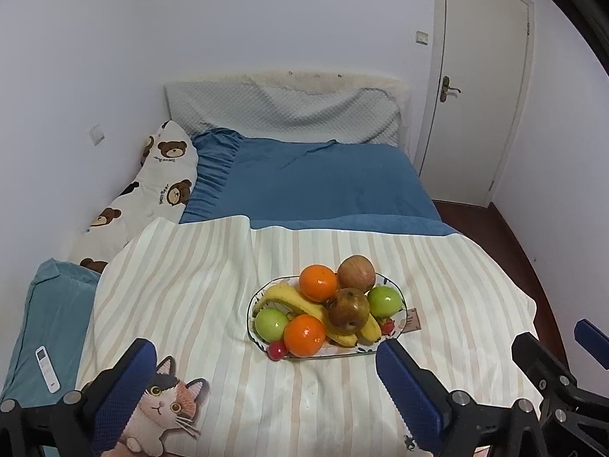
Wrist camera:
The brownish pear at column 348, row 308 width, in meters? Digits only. 0.065
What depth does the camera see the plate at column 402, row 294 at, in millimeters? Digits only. 440
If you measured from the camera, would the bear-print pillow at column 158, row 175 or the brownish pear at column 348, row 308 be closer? brownish pear
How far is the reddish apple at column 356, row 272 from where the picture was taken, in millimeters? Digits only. 413
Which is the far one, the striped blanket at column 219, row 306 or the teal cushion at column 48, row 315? teal cushion
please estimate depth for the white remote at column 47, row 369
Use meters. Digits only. 0.584
